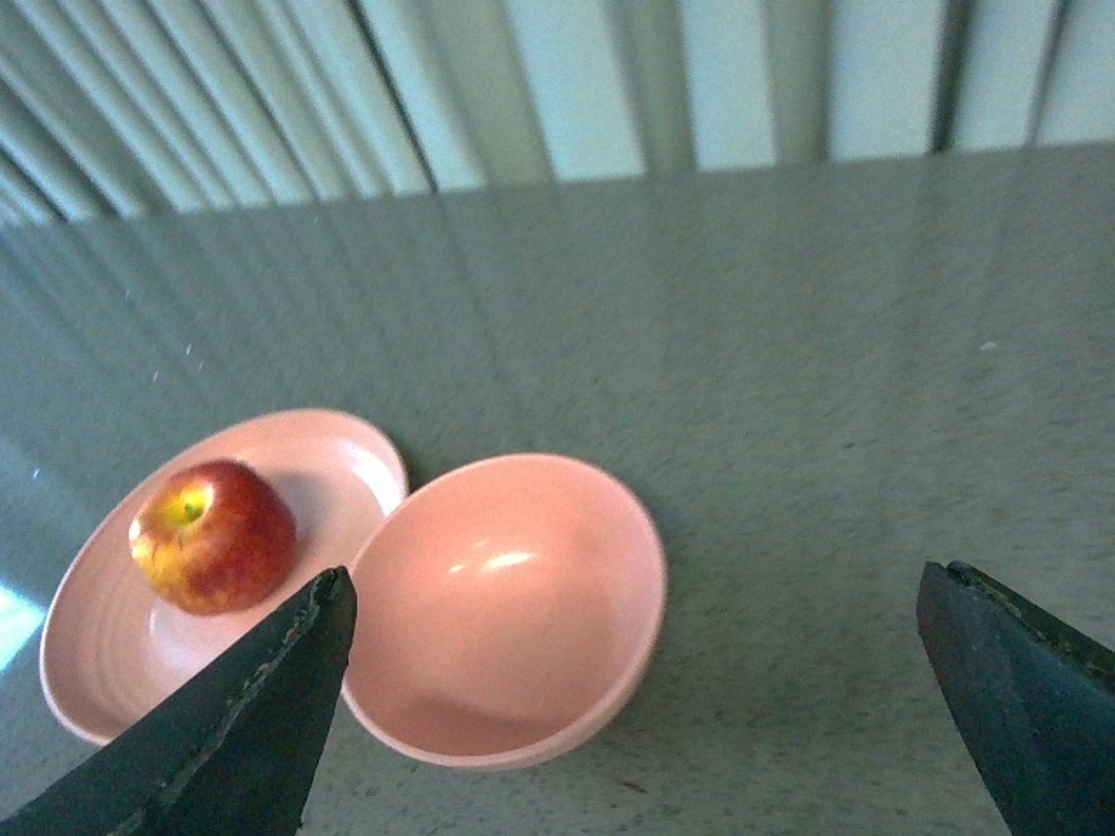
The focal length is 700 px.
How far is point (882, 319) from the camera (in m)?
0.400
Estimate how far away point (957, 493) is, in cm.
31.5
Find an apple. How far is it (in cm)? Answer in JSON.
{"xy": [211, 535], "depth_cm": 33.0}
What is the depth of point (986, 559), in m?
0.290
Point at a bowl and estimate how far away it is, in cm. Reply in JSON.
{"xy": [507, 610], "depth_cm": 32.2}
